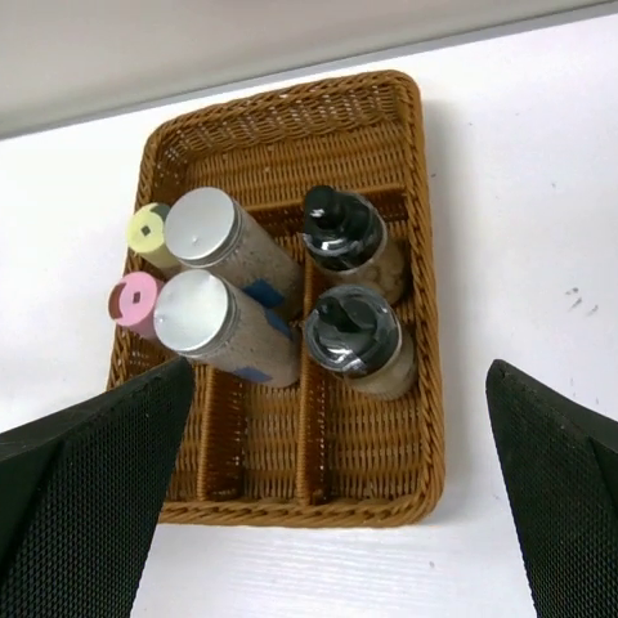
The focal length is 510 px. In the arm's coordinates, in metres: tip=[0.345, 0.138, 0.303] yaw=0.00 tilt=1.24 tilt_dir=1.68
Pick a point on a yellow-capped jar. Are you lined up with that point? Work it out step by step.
Yellow-capped jar: at (148, 229)
Spot straight below the gripper: (464, 447)
Offset right in the image: about -0.233 m
Offset up in the image: about 0.171 m
Image right, in the arm's axes = (cos(yaw), sin(yaw)) = (cos(0.00), sin(0.00)) = (1.000, 0.000)
Image up, in the arm's axes = (-sin(yaw), cos(yaw)) = (0.000, 1.000)
Move = offset right * image right + offset up * image up = -0.233 * (1.000, 0.000) + 0.171 * (0.000, 1.000) = (-0.233, 0.171) m
Goal = tip + move = (0.345, 0.138) + (-0.233, 0.171) = (0.112, 0.309) m
Distance to move = sqrt((-0.233)^2 + 0.171^2) = 0.289 m
Lined up (within 0.02 m)? 0.289 >= 0.02, so no
